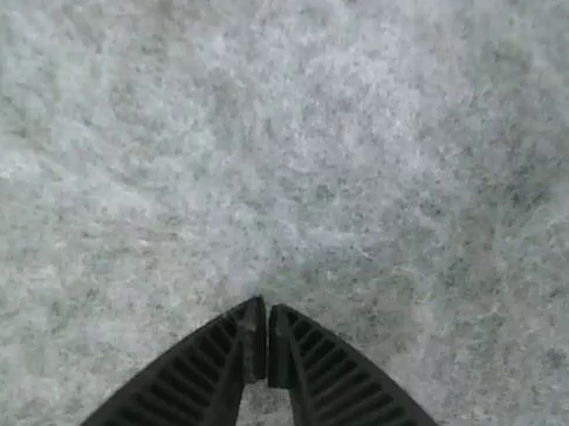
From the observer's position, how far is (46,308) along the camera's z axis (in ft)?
0.421

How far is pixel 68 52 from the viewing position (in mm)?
125

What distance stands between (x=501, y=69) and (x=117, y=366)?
12.1 cm

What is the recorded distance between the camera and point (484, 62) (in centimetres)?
13.4

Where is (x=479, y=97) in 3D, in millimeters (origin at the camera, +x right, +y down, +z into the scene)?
(49, -29, 134)

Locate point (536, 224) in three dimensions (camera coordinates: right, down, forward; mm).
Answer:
(66, 3, 139)

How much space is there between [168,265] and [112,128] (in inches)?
1.39

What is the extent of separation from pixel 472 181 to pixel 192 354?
81mm

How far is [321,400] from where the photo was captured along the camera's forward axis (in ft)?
0.312

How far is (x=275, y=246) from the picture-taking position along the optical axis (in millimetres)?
133

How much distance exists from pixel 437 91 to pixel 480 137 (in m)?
0.016

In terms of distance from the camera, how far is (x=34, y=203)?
0.416 feet

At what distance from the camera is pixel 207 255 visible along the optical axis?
13.2 cm

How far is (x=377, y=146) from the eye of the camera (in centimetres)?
13.4

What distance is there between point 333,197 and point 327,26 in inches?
1.64

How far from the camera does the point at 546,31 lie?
13.3cm

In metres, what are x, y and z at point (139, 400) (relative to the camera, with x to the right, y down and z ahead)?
(-0.025, 0.032, 0.091)

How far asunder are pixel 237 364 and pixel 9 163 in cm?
7.2
